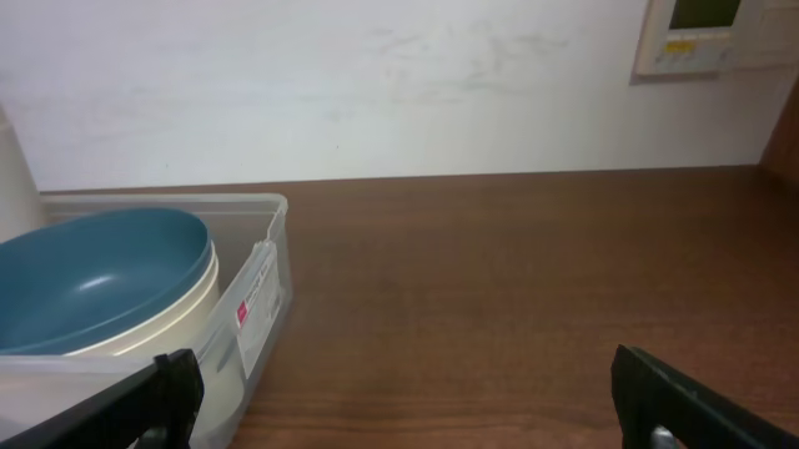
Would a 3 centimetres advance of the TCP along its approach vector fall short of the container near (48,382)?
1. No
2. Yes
2.
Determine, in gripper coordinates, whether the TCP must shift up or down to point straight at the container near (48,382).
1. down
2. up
1.
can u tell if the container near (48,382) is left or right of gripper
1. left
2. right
1.
